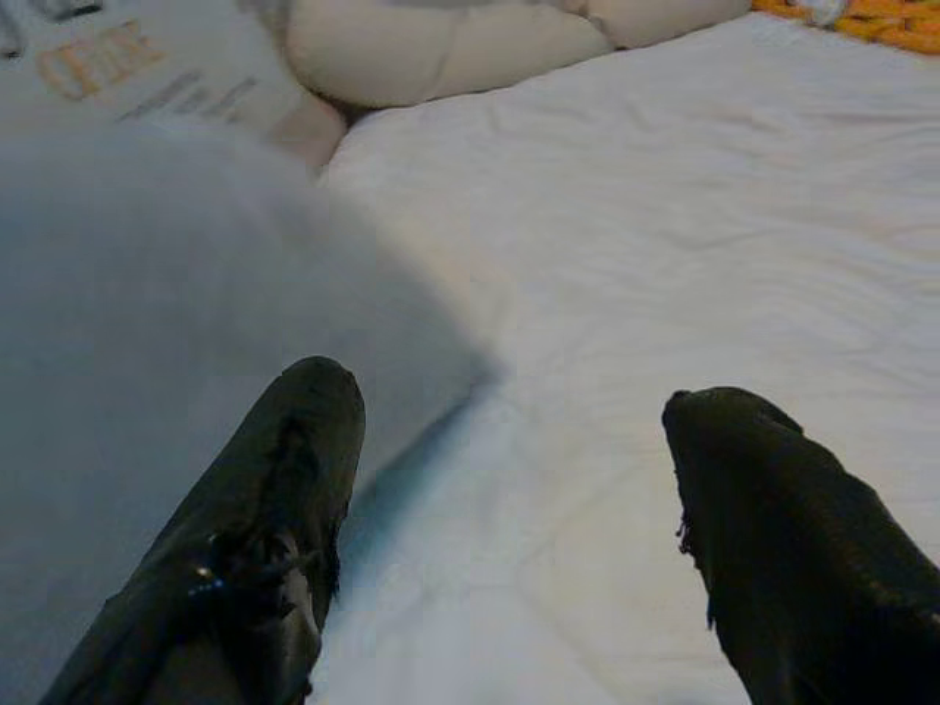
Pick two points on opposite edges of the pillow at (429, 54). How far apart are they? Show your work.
Physical size ≈ 44.6 cm
Edge pixels: (288, 51), (584, 58)
Size in pixels = √((584 − 288)² + (58 − 51)²) = 296 px
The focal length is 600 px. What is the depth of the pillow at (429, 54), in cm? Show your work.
Distance = focal length × physical size ÷ size in pixels = 600 × 44.6 ÷ 296 = 90.4 cm
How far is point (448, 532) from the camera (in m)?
0.282
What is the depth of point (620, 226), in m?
0.498
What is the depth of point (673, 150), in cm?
59.9
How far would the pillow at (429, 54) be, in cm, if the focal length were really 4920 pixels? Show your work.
Distance = focal length × physical size ÷ size in pixels = 4920 × 44.6 ÷ 296 = 741.3 cm
